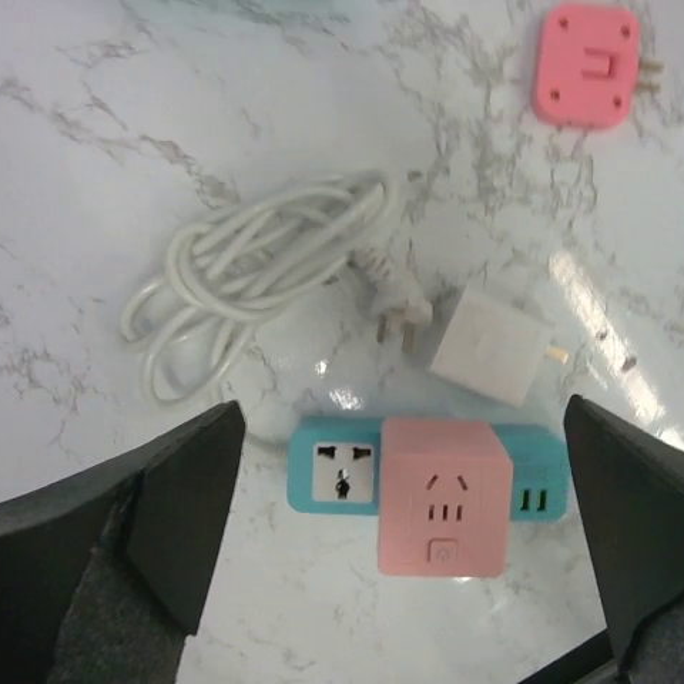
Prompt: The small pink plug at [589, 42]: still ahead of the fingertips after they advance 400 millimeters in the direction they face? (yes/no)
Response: No

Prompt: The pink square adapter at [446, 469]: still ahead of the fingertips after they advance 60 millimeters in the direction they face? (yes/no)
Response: No

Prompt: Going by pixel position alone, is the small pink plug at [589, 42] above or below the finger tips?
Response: Above

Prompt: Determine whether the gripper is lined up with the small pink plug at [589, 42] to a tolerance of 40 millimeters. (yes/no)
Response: No

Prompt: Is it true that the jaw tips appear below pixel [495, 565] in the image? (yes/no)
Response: No

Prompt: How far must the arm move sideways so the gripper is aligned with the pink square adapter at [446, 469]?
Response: 19 millimeters to the right

